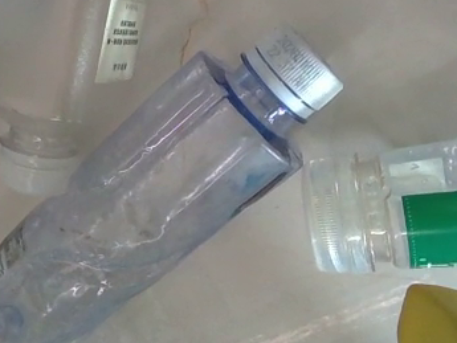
**Question:** Which side would I find the green-banded bottle located at (452, 223) on relative to my fingers, left or right? Reply in plain English.
**Answer:** To line up with the green-banded bottle located at (452, 223), the gripper must shift right.

